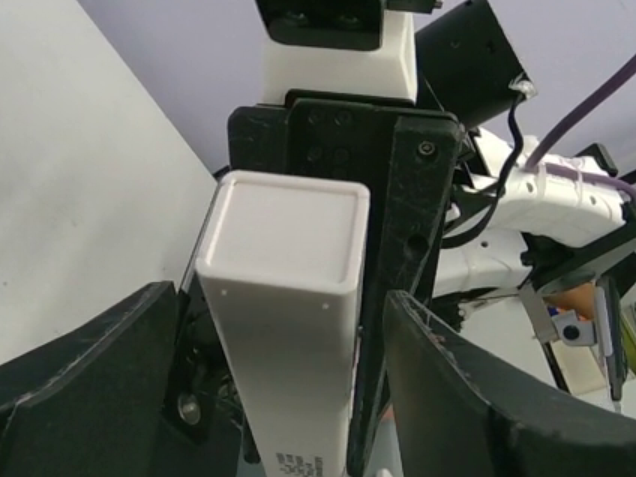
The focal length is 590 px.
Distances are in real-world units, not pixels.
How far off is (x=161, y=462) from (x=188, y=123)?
454mm

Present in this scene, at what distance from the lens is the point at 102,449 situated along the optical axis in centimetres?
9.6

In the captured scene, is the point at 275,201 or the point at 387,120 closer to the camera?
the point at 275,201

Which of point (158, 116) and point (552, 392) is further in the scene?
point (158, 116)

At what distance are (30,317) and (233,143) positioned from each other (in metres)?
0.293

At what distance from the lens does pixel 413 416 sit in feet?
0.359

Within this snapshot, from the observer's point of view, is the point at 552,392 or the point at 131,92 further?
the point at 131,92

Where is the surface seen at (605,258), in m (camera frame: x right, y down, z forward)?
(0.245, 0.017, 0.511)

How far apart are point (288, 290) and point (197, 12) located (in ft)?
2.173

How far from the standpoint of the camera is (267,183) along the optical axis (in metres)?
0.126

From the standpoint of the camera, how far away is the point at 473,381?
0.088 meters

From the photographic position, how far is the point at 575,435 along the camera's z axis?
0.064m

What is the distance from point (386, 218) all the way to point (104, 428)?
0.129m

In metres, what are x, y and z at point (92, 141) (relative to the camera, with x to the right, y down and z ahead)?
(-0.224, -0.096, 0.575)

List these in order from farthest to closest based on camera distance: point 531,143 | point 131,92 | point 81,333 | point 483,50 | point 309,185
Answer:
point 131,92, point 531,143, point 483,50, point 309,185, point 81,333

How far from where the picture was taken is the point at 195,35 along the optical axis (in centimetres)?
71.4

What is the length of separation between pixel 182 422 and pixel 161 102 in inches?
16.86

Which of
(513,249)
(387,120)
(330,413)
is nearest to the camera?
(330,413)

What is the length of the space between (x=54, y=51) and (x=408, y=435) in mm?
590

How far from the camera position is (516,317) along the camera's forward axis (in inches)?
124.94

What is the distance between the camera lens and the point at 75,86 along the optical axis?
58.7cm

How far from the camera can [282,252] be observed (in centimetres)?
11.8

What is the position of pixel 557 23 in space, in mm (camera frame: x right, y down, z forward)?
(291, -262, 720)
